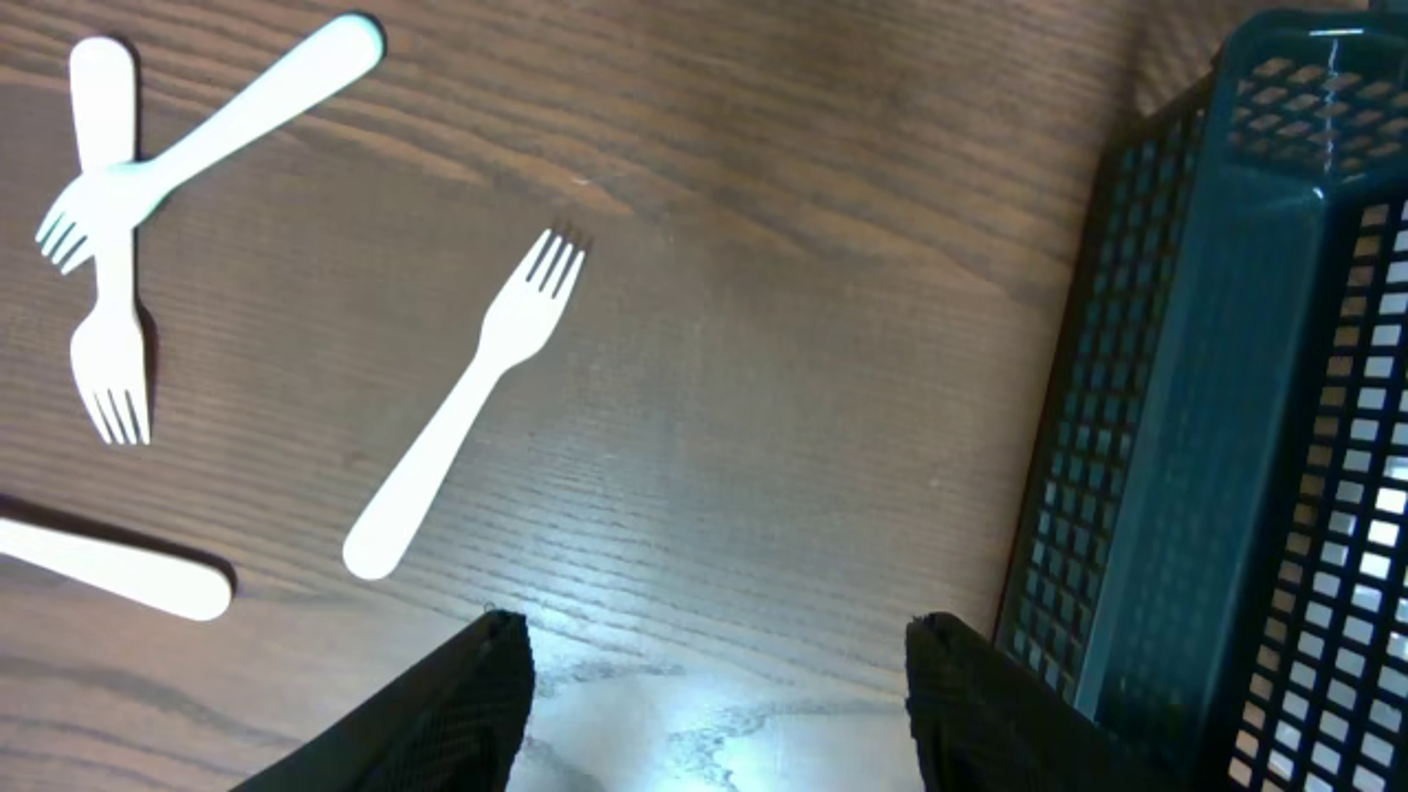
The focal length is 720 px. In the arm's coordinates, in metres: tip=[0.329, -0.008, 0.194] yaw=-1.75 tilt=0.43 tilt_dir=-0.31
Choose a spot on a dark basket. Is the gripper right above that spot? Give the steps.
Dark basket: at (1204, 608)
Going straight down, the gripper lands at: (676, 463)
Gap right in the picture: about 0.230 m
Gap up in the picture: about -0.061 m
Picture right, in the arm's axes = (cos(yaw), sin(yaw)) = (cos(-1.75), sin(-1.75)) = (-0.178, -0.984)
Picture up, in the arm's axes = (-sin(yaw), cos(yaw)) = (0.984, -0.178)
Move = gap right * picture right + gap up * picture up = 0.230 * (-0.178, -0.984) + (-0.061) * (0.984, -0.178) = (-0.101, -0.215) m
Goal = tip + move = (0.329, -0.008) + (-0.101, -0.215) = (0.228, -0.223) m
Length of the move = sqrt((-0.101)^2 + (-0.215)^2) = 0.238 m
Lined up (within 0.02 m)? 0.238 >= 0.02, so no
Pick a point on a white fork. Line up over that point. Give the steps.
White fork: at (524, 311)
Going straight down, the gripper lands at: (676, 463)
Gap right in the picture: about -0.063 m
Gap up in the picture: about 0.063 m
Picture right, in the arm's axes = (cos(yaw), sin(yaw)) = (cos(-1.75), sin(-1.75)) = (-0.178, -0.984)
Picture up, in the arm's axes = (-sin(yaw), cos(yaw)) = (0.984, -0.178)
Move = gap right * picture right + gap up * picture up = -0.063 * (-0.178, -0.984) + 0.063 * (0.984, -0.178) = (0.073, 0.051) m
Goal = tip + move = (0.329, -0.008) + (0.073, 0.051) = (0.402, 0.043) m
Length of the move = sqrt(0.073^2 + 0.051^2) = 0.089 m
Lined up before moving (within 0.02 m)? 0.089 >= 0.02, so no
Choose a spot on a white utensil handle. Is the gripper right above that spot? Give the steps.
White utensil handle: at (163, 581)
Going straight down, the gripper lands at: (676, 463)
Gap right in the picture: about -0.210 m
Gap up in the picture: about -0.050 m
Picture right, in the arm's axes = (cos(yaw), sin(yaw)) = (cos(-1.75), sin(-1.75)) = (-0.178, -0.984)
Picture up, in the arm's axes = (-sin(yaw), cos(yaw)) = (0.984, -0.178)
Move = gap right * picture right + gap up * picture up = -0.210 * (-0.178, -0.984) + (-0.050) * (0.984, -0.178) = (-0.012, 0.216) m
Goal = tip + move = (0.329, -0.008) + (-0.012, 0.216) = (0.317, 0.208) m
Length of the move = sqrt((-0.012)^2 + 0.216^2) = 0.216 m
Lined up (within 0.02 m)? 0.216 >= 0.02, so no
